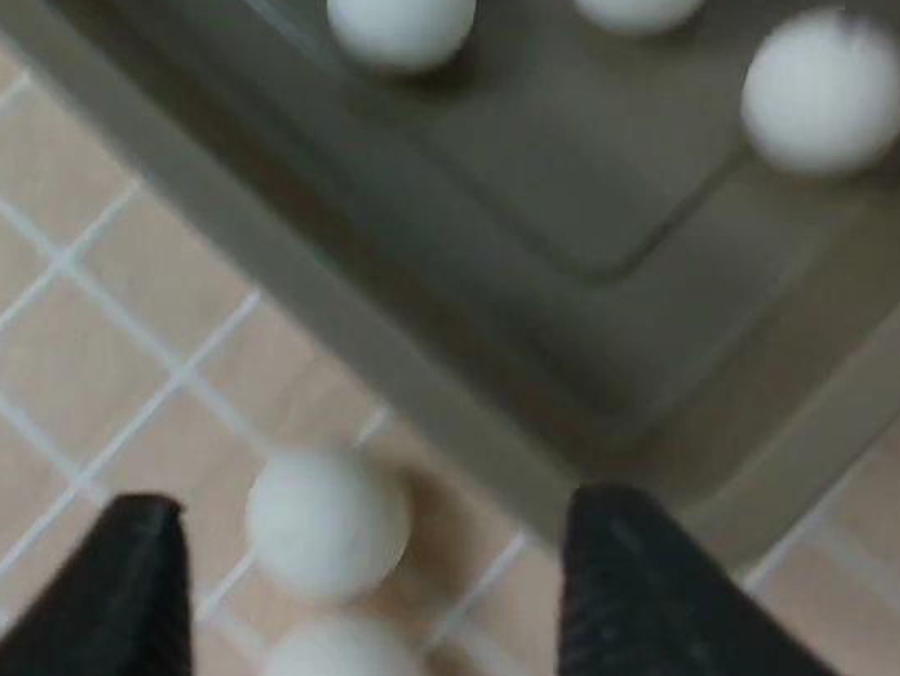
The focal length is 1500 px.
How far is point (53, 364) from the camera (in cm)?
40.8
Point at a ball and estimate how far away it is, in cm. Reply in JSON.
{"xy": [829, 80], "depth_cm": 37.1}
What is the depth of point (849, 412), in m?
0.294
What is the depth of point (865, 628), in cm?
36.6
